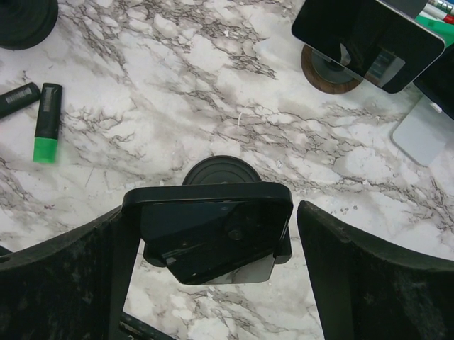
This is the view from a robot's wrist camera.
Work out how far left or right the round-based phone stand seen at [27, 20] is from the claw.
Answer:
25.3 cm to the left
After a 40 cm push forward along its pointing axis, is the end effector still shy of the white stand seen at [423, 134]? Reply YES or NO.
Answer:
NO
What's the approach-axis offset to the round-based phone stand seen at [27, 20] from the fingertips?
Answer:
29.9 cm
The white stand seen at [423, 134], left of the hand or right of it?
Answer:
right
